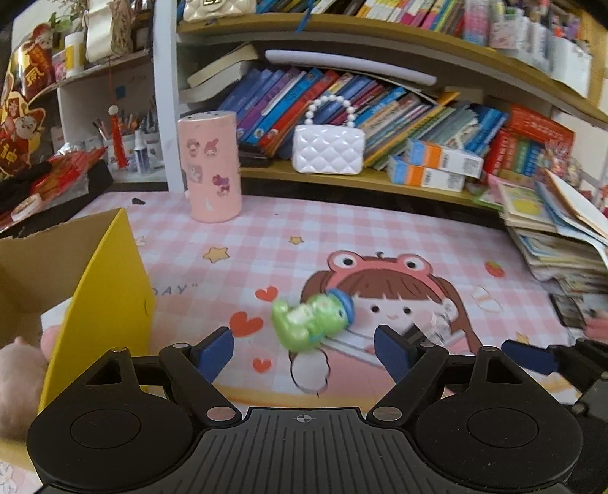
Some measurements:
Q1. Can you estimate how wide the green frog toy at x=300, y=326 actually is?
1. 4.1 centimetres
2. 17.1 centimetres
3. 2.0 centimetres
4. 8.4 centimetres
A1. 1.

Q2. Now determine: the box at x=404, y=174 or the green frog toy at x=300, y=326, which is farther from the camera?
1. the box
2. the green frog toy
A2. 1.

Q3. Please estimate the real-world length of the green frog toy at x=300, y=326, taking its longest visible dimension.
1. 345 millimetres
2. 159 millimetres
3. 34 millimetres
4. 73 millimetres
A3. 4.

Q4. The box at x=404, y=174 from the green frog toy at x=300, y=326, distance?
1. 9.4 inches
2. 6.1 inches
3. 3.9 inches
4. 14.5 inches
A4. 4.

